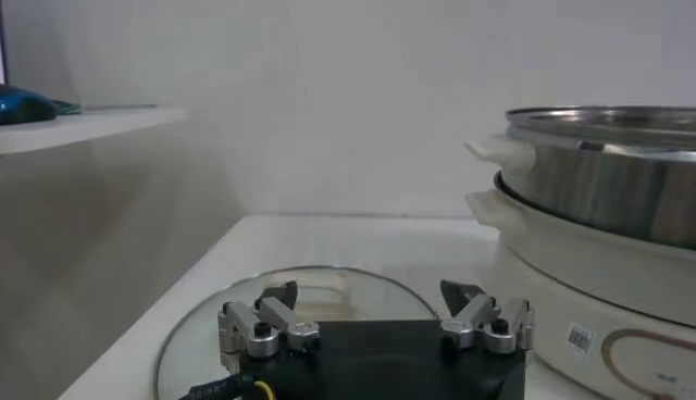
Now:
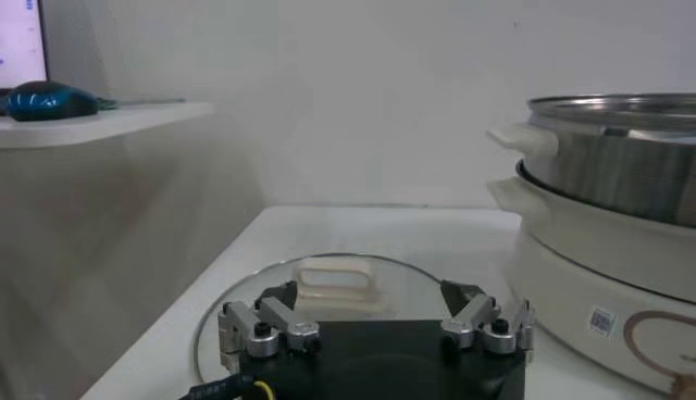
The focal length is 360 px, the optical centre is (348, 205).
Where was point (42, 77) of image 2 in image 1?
[2, 81]
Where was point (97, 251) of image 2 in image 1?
[62, 263]
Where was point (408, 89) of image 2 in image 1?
[387, 98]
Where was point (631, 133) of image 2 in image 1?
[607, 147]
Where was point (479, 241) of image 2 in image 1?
[458, 253]
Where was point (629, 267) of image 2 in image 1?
[606, 284]
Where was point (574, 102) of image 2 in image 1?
[551, 114]
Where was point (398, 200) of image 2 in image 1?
[377, 210]
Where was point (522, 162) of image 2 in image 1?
[500, 174]
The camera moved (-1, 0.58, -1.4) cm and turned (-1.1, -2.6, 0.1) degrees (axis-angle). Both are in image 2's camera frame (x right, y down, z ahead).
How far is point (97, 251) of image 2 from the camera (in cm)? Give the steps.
Same point in image 1: (62, 263)
Lens distortion: small
Corrected for the turn = (62, 263) rotated by (1.1, 2.6, -0.1) degrees = (89, 255)
Shift in x = 89 - 97 = -8 px, too small to triangulate
Estimated depth ~ 82.2 cm
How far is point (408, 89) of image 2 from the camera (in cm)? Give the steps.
Same point in image 1: (387, 98)
Lens distortion: small
Corrected for the turn = (387, 98) rotated by (1.1, 2.6, -0.1) degrees = (404, 90)
Shift in x = 404 - 408 = -4 px, too small to triangulate
Estimated depth ~ 64.5 cm
